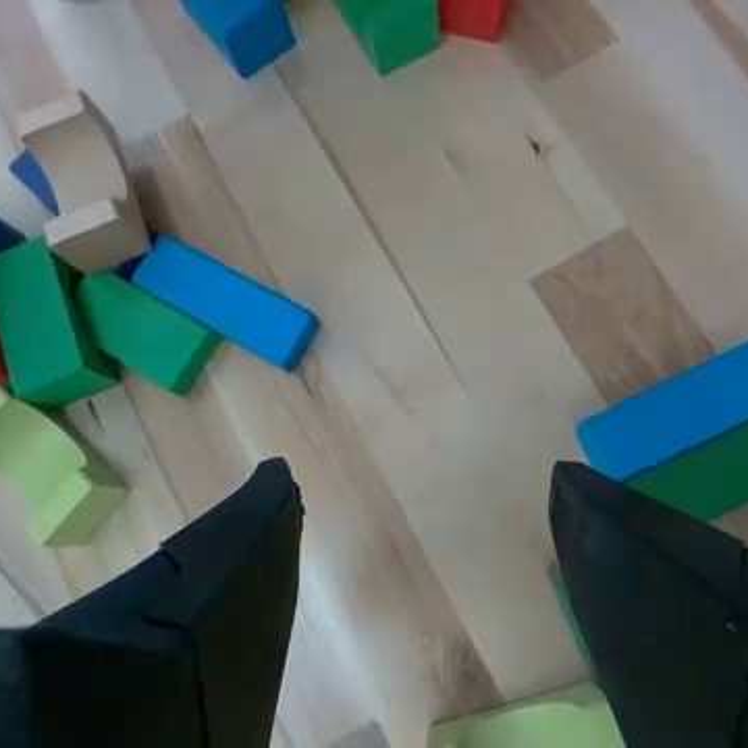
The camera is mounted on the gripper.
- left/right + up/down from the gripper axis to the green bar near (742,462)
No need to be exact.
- 12 cm to the right / 5 cm down
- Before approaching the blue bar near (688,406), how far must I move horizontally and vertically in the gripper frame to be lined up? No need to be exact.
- 10 cm to the right / 3 cm down
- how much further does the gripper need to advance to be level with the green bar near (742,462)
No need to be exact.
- approx. 11 cm
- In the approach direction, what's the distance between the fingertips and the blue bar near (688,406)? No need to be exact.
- approx. 13 cm
